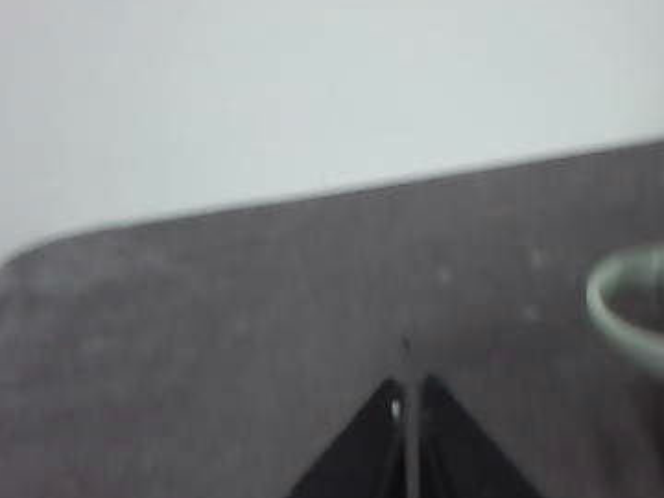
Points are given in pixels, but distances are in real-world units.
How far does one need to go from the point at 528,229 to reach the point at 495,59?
0.591 ft

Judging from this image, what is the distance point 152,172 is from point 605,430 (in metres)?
0.506

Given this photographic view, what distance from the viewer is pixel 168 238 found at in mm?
759

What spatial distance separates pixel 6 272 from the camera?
2.493 feet

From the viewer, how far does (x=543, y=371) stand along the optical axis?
17.85 inches

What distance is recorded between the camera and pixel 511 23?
70.4 cm

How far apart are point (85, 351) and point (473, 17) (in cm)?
40.6

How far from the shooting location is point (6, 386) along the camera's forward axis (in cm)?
56.6

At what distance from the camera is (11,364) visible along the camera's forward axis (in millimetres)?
592

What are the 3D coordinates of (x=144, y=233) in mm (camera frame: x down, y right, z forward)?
(-15, -168, 781)

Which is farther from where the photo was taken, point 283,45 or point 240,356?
point 283,45

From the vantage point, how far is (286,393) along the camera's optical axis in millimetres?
490

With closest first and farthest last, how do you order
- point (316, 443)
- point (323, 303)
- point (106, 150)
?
1. point (316, 443)
2. point (323, 303)
3. point (106, 150)

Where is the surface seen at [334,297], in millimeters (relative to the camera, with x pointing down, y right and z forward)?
(34, 2, 584)

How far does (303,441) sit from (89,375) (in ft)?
0.585

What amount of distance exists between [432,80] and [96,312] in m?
0.336

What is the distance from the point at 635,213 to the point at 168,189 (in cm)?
41.6

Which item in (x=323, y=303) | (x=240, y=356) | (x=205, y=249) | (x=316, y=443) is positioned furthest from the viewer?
(x=205, y=249)

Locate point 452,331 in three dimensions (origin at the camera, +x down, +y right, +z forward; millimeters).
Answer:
(50, 74, 511)

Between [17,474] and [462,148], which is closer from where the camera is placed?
[17,474]

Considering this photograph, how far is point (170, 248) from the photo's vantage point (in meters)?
0.734

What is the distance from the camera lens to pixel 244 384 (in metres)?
0.508
